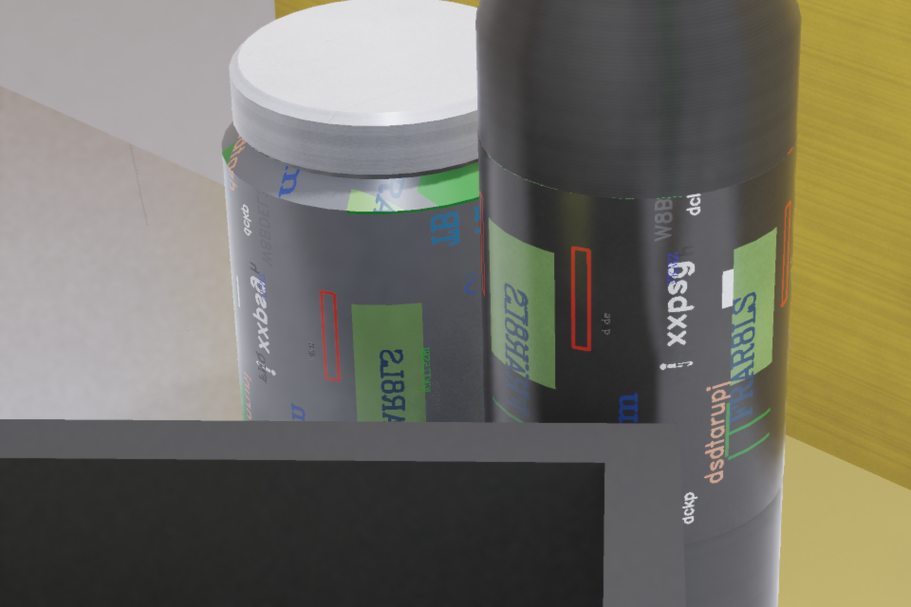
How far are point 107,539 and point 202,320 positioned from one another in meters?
0.195

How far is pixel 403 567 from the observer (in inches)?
18.81

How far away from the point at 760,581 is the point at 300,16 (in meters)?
0.162

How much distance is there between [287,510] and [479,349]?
0.313 feet

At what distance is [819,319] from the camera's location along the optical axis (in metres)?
0.964

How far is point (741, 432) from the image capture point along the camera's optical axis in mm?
498

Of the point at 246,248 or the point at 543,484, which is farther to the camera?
the point at 246,248

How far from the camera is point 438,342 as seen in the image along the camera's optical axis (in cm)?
55.2

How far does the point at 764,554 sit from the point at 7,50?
102.68 inches

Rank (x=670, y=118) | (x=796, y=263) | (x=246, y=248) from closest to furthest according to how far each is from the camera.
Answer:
(x=670, y=118) < (x=246, y=248) < (x=796, y=263)

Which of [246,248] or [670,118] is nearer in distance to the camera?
[670,118]

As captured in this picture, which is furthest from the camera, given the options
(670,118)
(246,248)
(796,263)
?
(796,263)

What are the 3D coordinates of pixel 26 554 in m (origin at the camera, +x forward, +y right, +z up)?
(0.481, -0.079, -0.046)

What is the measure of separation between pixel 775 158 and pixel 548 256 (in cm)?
4.5

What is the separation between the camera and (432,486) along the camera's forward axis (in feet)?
1.539

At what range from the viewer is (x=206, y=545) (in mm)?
478

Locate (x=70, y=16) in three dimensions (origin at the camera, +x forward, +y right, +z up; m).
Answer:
(3.125, -0.460, 0.343)

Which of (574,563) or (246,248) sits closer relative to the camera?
(574,563)

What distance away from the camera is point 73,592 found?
48.5cm

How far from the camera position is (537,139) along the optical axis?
0.469 m

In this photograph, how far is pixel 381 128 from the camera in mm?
530

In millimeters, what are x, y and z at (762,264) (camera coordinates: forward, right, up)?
(484, 57, 7)

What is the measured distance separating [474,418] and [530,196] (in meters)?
0.100
